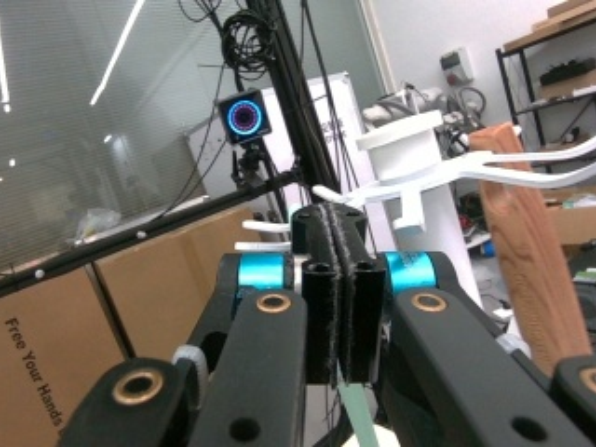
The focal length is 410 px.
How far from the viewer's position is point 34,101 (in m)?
2.290

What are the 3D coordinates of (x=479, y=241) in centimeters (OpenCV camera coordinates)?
(120.1, 11.7, 272.1)

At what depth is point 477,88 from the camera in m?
3.121

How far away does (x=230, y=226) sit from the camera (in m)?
1.989

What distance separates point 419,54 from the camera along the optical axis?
11.114 feet

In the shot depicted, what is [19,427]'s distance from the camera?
4.786 feet

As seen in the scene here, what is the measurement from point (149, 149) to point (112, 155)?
240mm

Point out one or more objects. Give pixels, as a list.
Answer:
- thin mint utensil (354, 412)
- wooden spatula (529, 252)

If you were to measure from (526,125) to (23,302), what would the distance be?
3.216m

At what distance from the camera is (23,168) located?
2.243 m

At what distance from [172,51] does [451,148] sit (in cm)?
206.3

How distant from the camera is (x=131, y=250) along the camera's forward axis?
1736mm

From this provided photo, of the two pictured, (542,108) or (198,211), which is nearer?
(198,211)

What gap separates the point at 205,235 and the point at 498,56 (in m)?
2.354

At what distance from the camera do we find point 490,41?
295.3 centimetres

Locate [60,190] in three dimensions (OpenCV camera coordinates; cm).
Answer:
(-141.3, -19.4, 234.4)

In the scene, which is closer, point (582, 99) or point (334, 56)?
point (582, 99)

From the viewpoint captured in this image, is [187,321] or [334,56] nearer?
[187,321]
